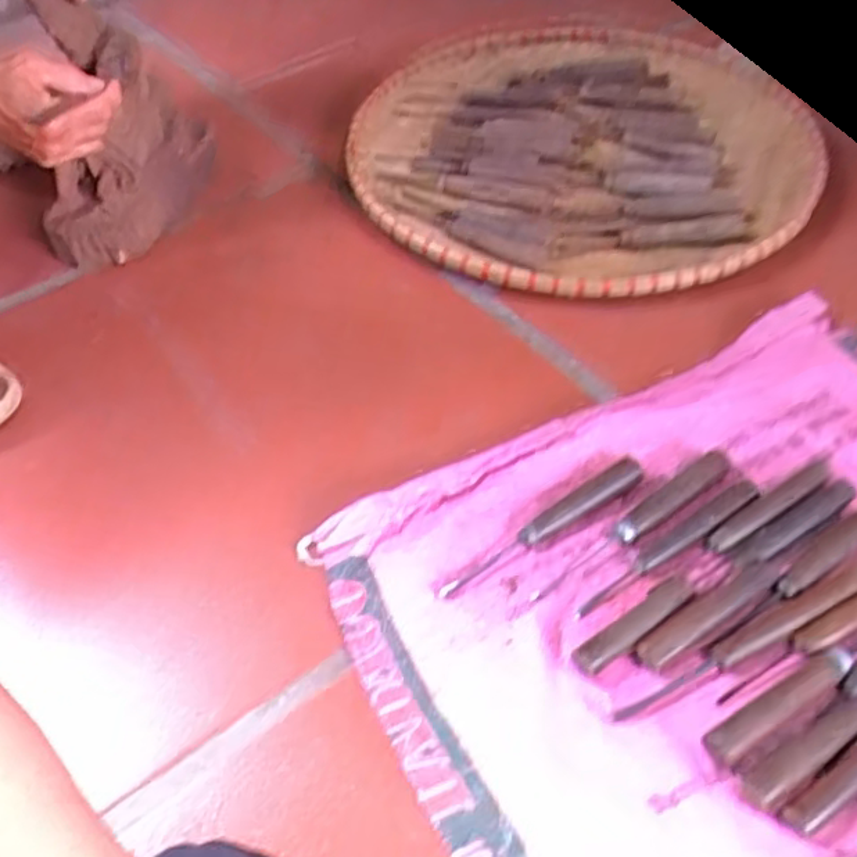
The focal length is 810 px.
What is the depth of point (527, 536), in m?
0.572
